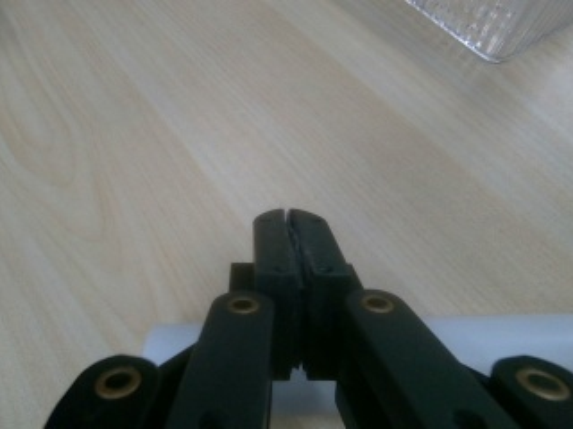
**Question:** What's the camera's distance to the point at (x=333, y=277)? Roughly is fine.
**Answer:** Roughly 8cm.

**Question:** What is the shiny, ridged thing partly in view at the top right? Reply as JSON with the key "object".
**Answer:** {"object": "container or tray"}

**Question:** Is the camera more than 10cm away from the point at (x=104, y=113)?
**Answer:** Yes.

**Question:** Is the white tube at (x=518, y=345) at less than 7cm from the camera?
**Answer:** No.

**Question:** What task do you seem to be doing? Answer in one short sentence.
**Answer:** It isn't clear what the task is, as the gripper's fingers are closed with nothing visibly held at their tips.

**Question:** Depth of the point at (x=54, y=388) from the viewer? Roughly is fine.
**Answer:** Roughly 12cm.

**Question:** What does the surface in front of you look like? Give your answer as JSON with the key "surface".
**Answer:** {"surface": "light wood-grain"}

